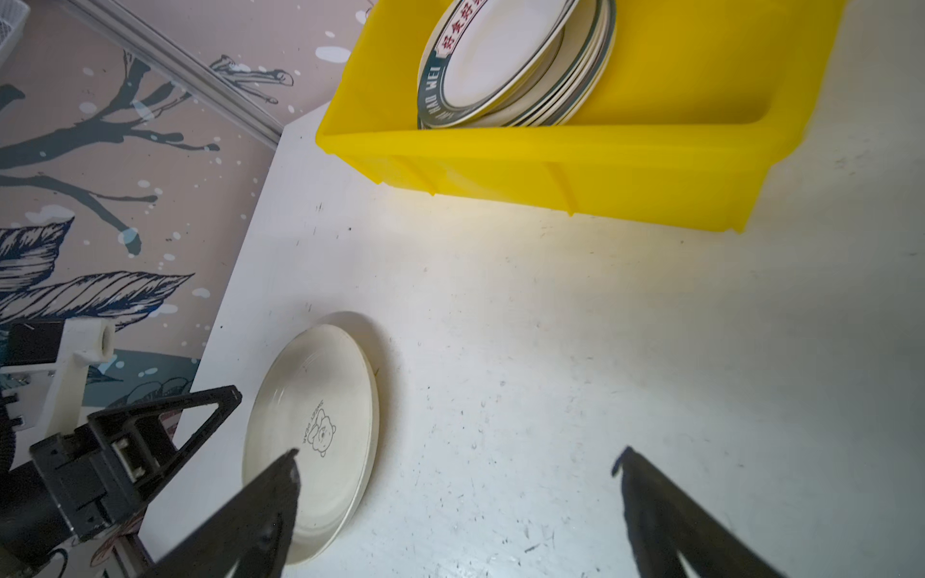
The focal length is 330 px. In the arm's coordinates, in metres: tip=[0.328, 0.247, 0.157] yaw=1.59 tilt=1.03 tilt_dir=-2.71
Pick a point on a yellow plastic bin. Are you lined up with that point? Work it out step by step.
Yellow plastic bin: at (575, 165)
Going straight down, the gripper lands at: (587, 455)
Error right in the picture ≈ 0.038 m, ignoring height (the point only appears left of the landing spot because of the viewpoint)
Error up in the picture ≈ 0.137 m
Picture right, in the arm's axes = (cos(yaw), sin(yaw)) = (cos(1.59), sin(1.59)) = (-0.019, 1.000)
Picture up, in the arm's axes = (-sin(yaw), cos(yaw)) = (-1.000, -0.019)
Move = error right × picture right + error up × picture up = 0.038 × (-0.019, 1.000) + 0.137 × (-1.000, -0.019) = (-0.138, 0.035) m
Goal = tip + move = (0.328, 0.247) + (-0.138, 0.035) = (0.190, 0.282) m
Distance to move = √((-0.138)² + 0.035²) = 0.142 m
Lined up (within 0.02 m)? 0.142 ≥ 0.02, so no
